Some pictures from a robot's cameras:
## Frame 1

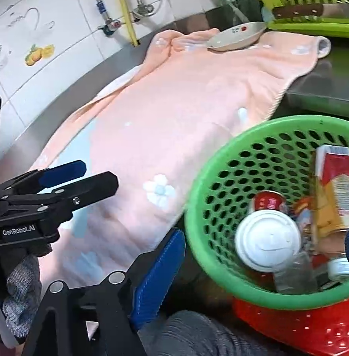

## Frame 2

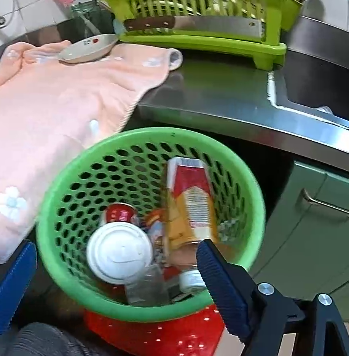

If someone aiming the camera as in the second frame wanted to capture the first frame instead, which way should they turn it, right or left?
Left.
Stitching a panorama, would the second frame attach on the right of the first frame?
Yes.
